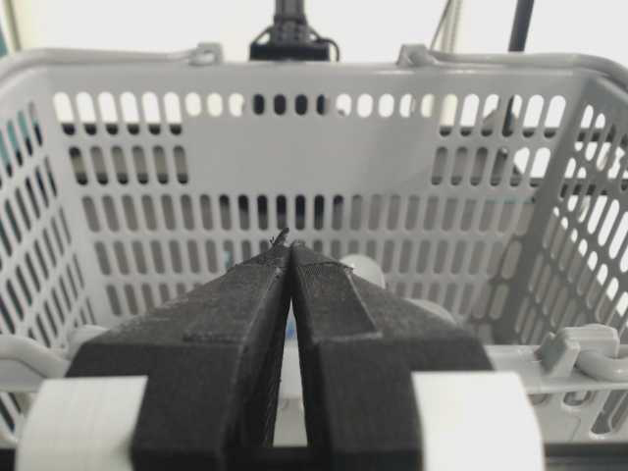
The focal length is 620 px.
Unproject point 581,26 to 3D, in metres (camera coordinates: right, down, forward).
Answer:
(0.460, -0.339, 1.025)

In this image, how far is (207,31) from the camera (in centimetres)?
97.3

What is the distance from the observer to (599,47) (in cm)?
104.5

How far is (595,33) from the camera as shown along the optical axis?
1.033m

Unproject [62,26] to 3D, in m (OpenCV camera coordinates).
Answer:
(-0.377, -0.322, 0.975)

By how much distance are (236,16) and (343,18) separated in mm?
167

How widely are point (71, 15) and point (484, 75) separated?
2.589ft

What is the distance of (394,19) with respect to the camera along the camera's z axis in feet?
3.208

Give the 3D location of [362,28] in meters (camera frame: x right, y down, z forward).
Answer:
(0.094, -0.319, 0.985)

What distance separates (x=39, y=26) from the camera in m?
0.975

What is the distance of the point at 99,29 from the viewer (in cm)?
97.6

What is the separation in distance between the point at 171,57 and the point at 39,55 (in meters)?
0.077

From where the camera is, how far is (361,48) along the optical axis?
1.001m

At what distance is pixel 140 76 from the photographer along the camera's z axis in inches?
14.80

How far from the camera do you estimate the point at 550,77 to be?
38.2 centimetres
